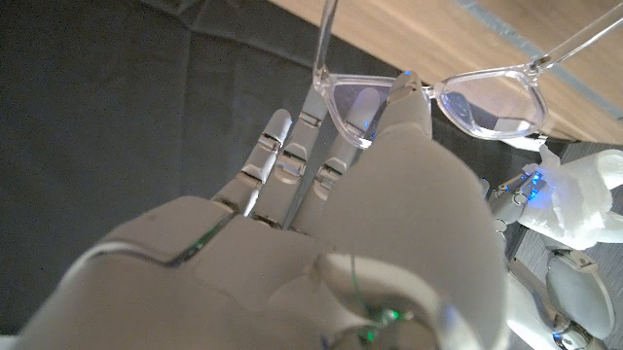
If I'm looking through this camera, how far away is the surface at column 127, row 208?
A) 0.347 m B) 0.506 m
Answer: B
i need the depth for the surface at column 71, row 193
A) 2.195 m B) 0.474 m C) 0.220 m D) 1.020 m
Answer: B
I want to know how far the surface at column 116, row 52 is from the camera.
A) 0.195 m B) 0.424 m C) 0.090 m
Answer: B
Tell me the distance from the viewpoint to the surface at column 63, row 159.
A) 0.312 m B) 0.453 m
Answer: B
